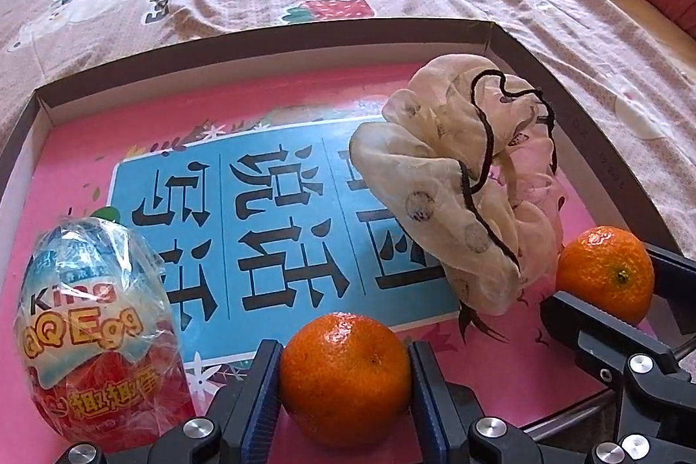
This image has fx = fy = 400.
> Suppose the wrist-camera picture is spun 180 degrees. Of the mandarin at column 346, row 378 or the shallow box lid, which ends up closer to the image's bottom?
The shallow box lid.
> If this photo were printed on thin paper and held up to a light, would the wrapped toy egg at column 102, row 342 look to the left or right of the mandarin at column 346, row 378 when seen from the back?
Right.
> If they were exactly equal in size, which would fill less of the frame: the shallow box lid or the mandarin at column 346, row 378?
The shallow box lid.
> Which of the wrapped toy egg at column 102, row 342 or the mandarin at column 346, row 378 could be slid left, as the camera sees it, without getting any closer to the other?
The wrapped toy egg.
